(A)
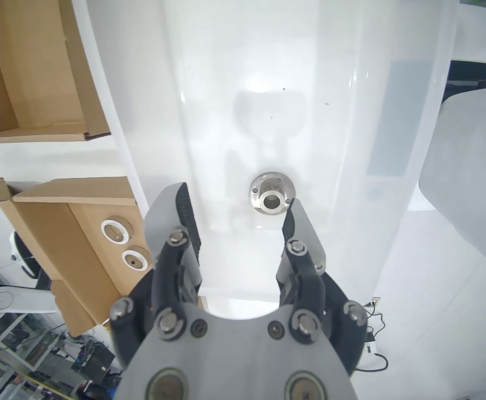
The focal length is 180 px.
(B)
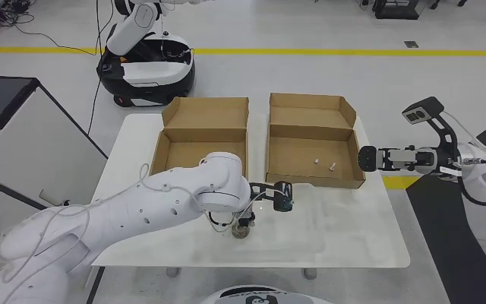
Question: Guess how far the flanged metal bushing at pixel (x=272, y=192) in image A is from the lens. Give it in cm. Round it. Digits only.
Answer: 20

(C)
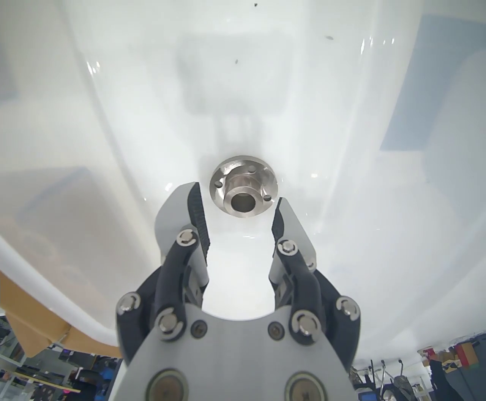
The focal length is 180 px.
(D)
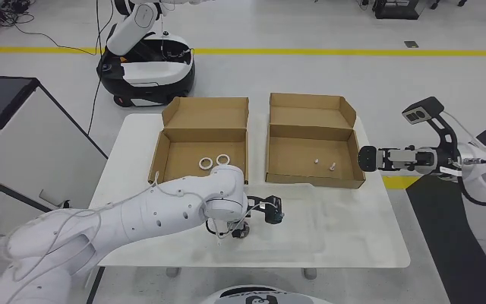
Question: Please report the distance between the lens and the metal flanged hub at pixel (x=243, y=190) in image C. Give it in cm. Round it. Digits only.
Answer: 13

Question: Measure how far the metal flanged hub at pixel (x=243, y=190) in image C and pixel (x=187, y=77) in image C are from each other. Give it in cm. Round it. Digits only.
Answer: 8

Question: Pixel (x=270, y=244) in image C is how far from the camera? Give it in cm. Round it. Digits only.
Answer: 19

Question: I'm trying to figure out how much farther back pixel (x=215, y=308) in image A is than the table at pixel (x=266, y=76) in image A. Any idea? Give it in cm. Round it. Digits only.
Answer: 19

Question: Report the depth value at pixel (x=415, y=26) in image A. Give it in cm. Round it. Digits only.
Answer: 13

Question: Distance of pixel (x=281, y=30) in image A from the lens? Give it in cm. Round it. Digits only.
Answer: 15

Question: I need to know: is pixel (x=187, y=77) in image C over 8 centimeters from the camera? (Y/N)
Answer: Y

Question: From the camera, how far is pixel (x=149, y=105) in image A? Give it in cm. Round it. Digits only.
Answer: 20

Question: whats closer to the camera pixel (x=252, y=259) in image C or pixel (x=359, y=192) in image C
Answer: pixel (x=359, y=192) in image C

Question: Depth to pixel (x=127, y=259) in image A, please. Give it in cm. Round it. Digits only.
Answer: 32

